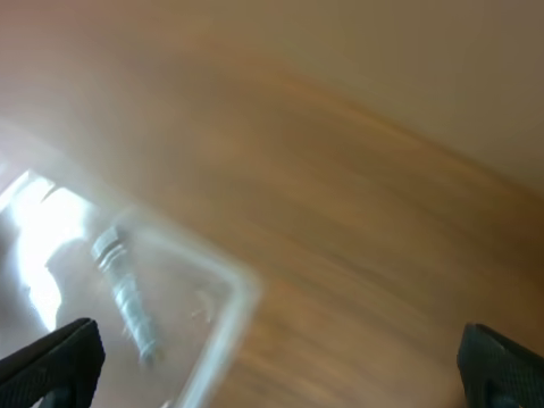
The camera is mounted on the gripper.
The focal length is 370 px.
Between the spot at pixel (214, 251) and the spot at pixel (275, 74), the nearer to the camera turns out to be the spot at pixel (214, 251).
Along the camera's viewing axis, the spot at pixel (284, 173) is 18.9 in out.
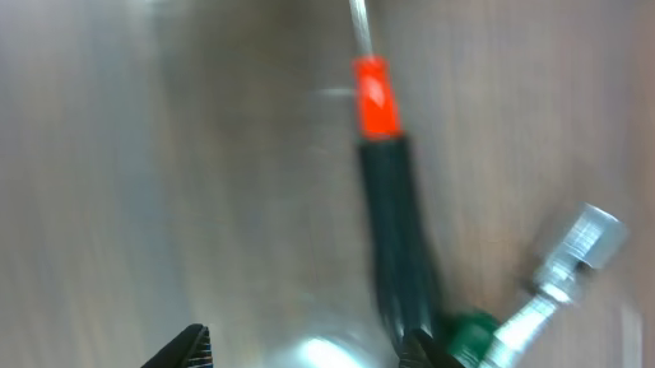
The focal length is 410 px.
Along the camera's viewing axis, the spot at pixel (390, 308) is 5.8 in out.
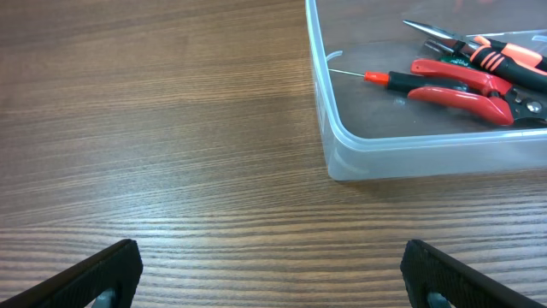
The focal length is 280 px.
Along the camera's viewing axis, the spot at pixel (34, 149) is 11.3 in out.
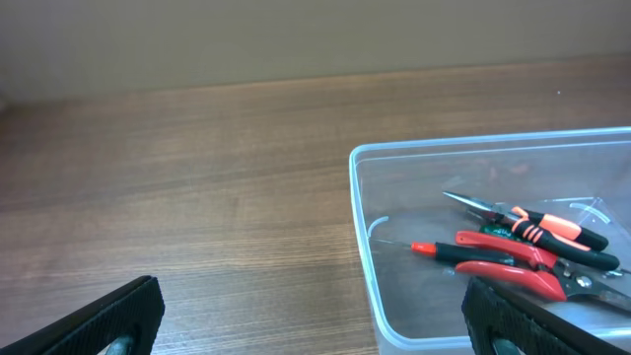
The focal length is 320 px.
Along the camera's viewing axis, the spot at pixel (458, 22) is 21.4 in out.
